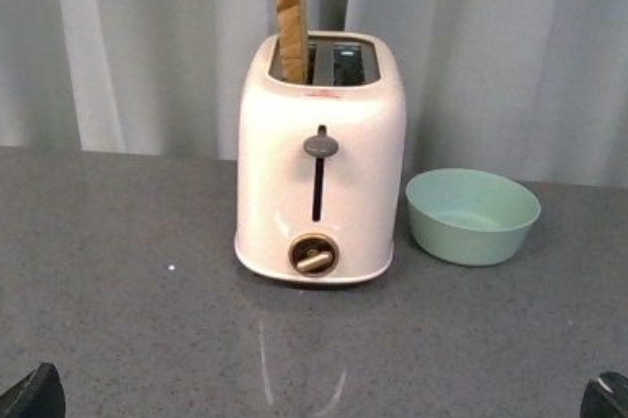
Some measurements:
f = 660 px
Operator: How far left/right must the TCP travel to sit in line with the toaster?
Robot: 3.5 cm right
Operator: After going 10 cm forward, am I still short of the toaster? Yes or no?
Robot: Yes
